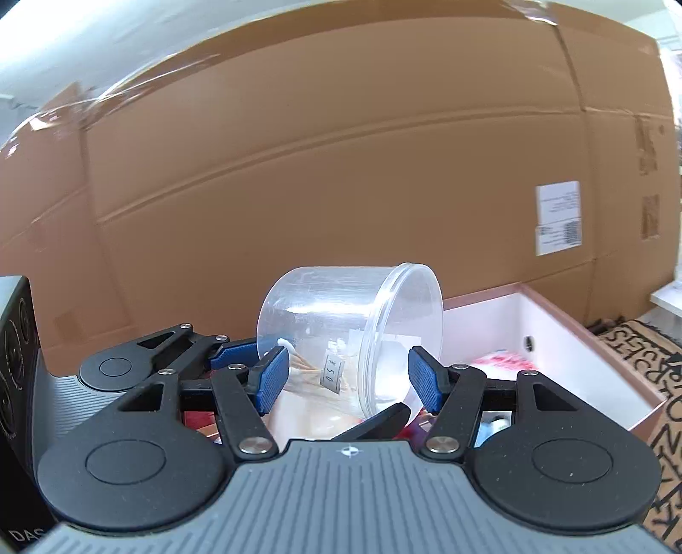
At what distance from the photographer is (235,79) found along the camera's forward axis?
29.1 cm

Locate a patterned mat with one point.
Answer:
(640, 354)

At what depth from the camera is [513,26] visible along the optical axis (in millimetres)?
271

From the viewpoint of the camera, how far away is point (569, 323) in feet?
0.864

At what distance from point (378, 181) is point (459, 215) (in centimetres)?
10.1

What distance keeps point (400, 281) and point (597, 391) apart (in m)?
0.245

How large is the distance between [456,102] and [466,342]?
29.6 centimetres

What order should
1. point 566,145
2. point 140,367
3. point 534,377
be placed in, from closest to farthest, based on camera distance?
1. point 534,377
2. point 140,367
3. point 566,145

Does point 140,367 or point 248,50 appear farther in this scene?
point 248,50

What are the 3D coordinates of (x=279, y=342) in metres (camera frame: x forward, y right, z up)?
(0.147, -0.034, -0.031)

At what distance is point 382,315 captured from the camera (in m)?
0.126

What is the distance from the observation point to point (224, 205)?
1.094 ft

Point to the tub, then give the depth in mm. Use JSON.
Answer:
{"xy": [341, 324], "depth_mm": 132}

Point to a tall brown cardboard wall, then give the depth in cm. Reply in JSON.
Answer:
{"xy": [341, 171], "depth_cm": 32.6}

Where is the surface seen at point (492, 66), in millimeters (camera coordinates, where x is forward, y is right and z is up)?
(289, 167, 250)

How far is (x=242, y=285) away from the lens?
0.365m

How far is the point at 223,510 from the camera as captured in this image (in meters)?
0.037

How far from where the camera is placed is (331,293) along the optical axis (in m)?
0.143

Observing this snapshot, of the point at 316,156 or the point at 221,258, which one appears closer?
the point at 316,156

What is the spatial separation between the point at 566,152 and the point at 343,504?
44.4cm

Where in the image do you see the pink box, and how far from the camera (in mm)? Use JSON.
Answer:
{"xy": [554, 337], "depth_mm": 295}
